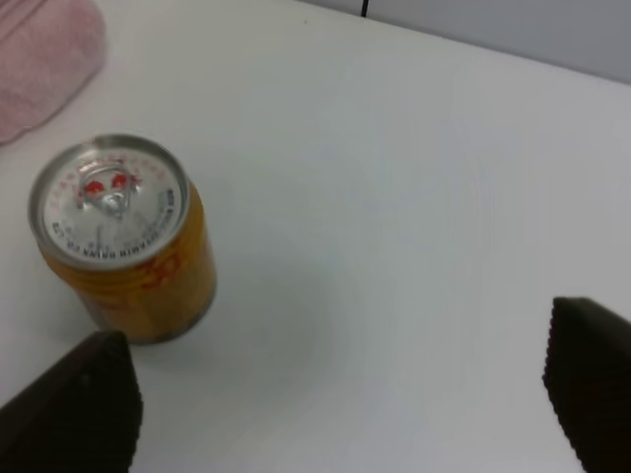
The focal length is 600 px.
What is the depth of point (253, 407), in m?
0.279
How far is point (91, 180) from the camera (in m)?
0.227
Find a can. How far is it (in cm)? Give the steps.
Position in the image: (116, 209)
Endpoints: (64, 280), (197, 193)
Size in pixels = √((197 - 64)² + (280 - 193)²) = 159 px
Actual size ≈ 5.8 cm
Distance from the camera = focal length · actual size / size in pixels = 600 · 5.8 / 159 = 21.9 cm
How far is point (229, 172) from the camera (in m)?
0.336
